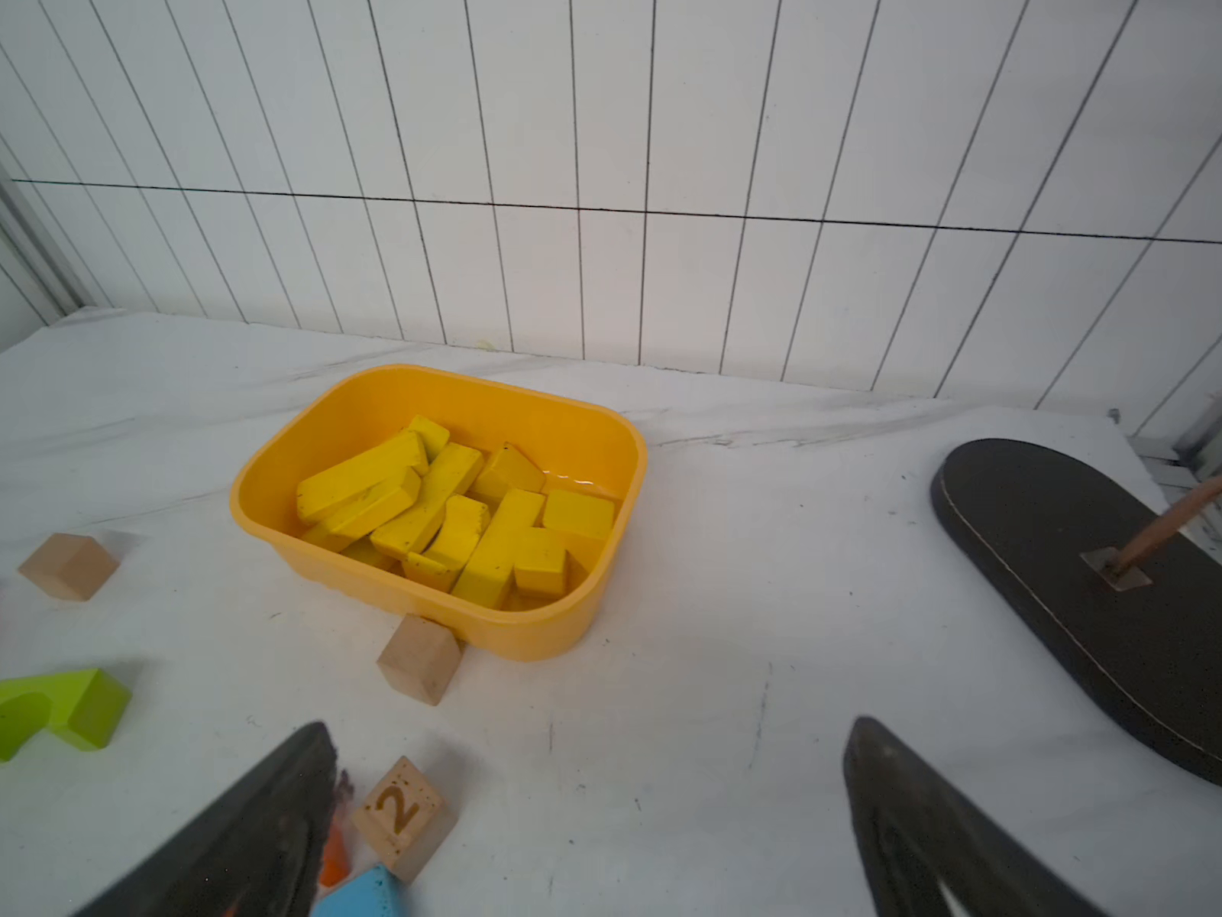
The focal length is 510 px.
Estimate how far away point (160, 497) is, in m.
0.408
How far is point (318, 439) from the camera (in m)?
0.376
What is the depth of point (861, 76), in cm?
33.8
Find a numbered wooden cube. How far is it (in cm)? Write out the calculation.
Position in the image: (403, 819)
Edge pixels: (373, 789), (435, 851)
Size in the image = sqrt((435 - 373)^2 + (851 - 789)^2) = 88 px
Actual size: about 3.8 cm
Distance = focal length * actual size / size in the image = 510 * 3.8 / 88 = 22.0 cm
